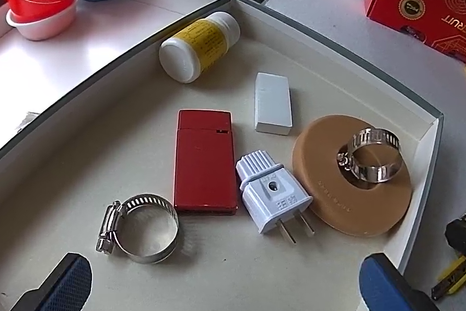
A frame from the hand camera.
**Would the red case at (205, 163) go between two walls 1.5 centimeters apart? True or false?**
False

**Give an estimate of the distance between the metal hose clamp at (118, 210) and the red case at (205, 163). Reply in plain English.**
The distance is about 5.5 centimeters.

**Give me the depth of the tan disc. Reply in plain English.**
17.1 centimeters from the camera.

